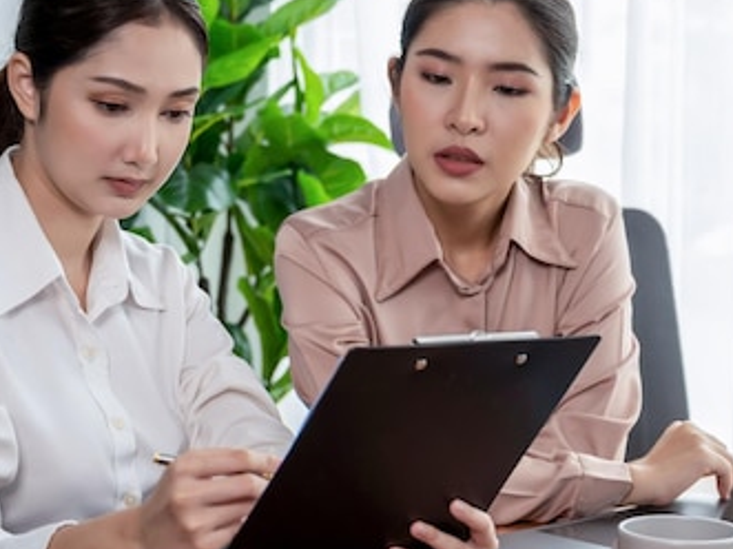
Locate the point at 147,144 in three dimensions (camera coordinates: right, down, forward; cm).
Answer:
(-21, -12, 182)

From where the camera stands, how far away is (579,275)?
217 cm

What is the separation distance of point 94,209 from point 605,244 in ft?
2.09

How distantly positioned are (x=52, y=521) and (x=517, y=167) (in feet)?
2.09

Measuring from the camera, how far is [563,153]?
2.39 meters

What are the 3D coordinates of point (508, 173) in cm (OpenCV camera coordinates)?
(15, -11, 208)

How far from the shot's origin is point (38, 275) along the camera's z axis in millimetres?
1819

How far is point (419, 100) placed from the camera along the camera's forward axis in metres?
2.07

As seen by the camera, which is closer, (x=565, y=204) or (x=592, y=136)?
(x=565, y=204)

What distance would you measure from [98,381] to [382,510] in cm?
48

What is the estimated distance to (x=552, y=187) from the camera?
2.26m

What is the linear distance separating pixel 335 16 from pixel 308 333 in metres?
2.31

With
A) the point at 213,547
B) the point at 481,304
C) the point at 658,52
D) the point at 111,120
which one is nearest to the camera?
the point at 213,547

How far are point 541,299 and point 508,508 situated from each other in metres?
0.37

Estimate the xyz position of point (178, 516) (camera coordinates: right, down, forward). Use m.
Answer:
(-0.14, 0.18, 1.44)

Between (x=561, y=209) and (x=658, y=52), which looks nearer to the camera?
(x=561, y=209)

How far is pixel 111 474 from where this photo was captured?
6.04ft

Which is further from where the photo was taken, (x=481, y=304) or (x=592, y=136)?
(x=592, y=136)

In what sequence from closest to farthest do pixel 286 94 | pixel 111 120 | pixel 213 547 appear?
1. pixel 213 547
2. pixel 111 120
3. pixel 286 94

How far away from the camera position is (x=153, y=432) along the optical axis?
191 centimetres

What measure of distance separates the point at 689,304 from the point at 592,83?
0.46 metres

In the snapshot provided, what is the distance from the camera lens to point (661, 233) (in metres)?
2.51

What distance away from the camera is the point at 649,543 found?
1.37 metres
